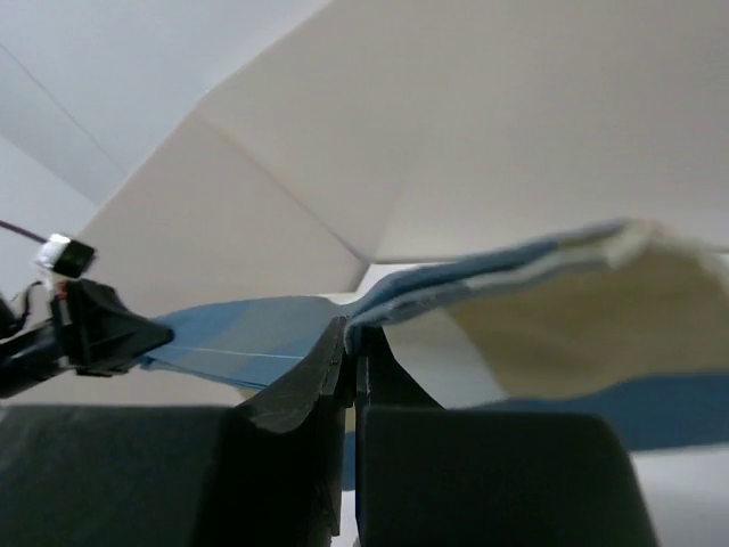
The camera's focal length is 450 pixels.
How far from the surface at (x=128, y=35) is the surface at (x=386, y=146)? In mm, please. Reply in plain English.
=> Just about 519 millimetres.
Which is closer to the camera if you compare the surface at (x=386, y=146) and the surface at (x=690, y=19)? Reply in plain English.
=> Pretty sure it's the surface at (x=690, y=19).
What's the distance to the surface at (x=624, y=165) from the camera position? In mm, please. Reply in plain English.
=> About 573 millimetres from the camera.
In this picture, how far from the camera is the surface at (x=128, y=35)? In mm, please. Reply in plain English.
=> Estimated at 800 millimetres.
please estimate depth for the surface at (x=293, y=54)
In mm, please. Reply in plain English.
=> Roughly 645 millimetres.
